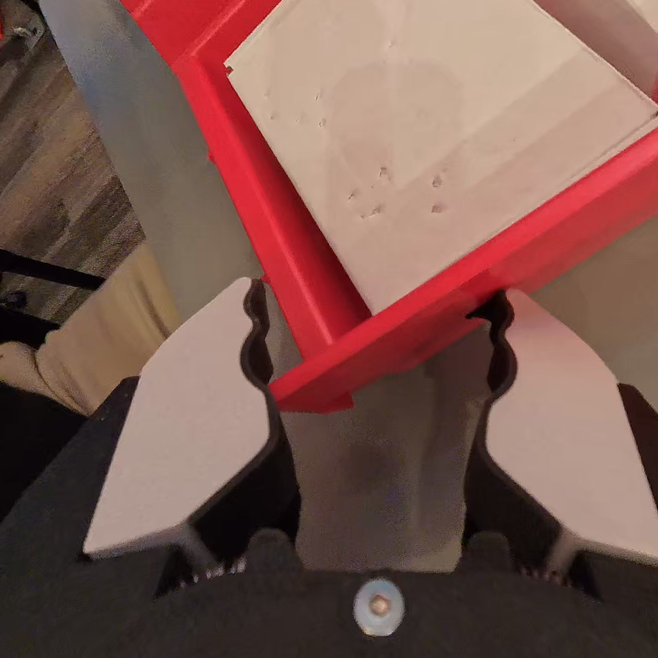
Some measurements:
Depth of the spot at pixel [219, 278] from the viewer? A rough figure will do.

26 centimeters

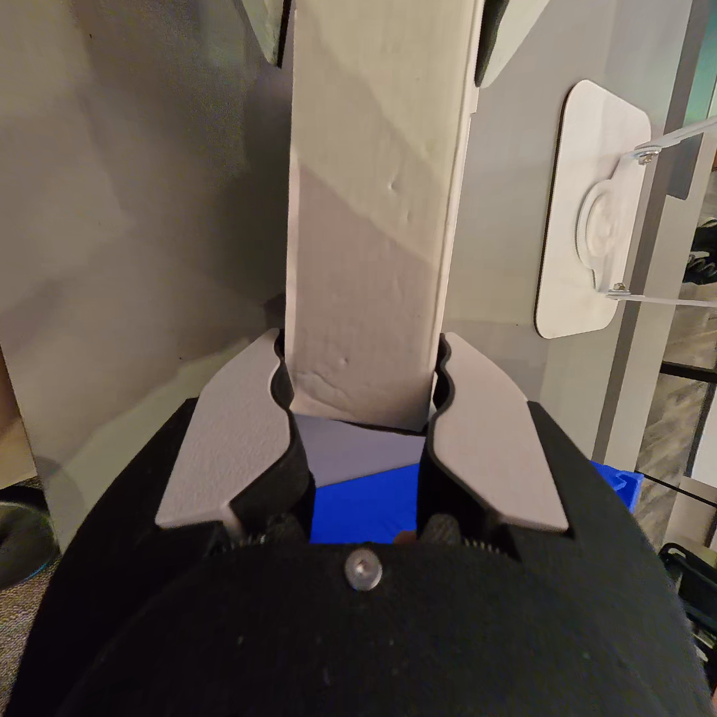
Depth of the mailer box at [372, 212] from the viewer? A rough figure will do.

9 centimeters

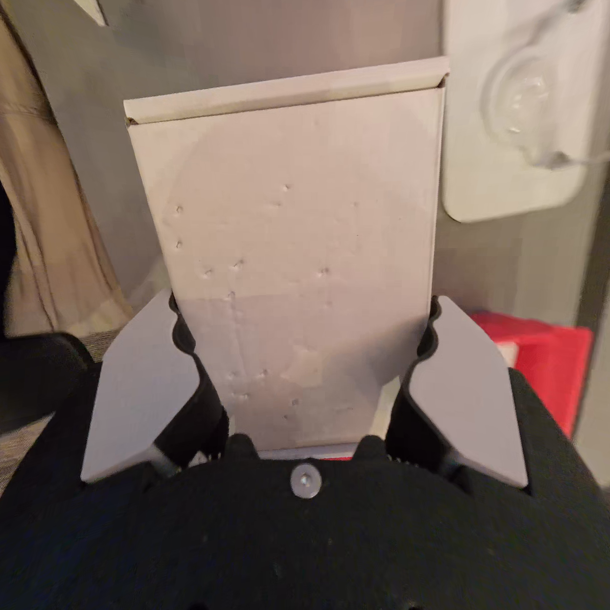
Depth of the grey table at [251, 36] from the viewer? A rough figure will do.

23 centimeters

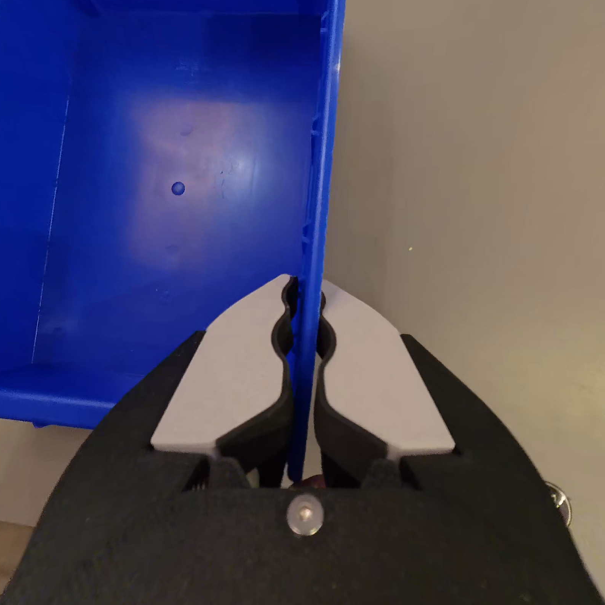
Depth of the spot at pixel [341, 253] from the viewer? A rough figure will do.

20 centimeters

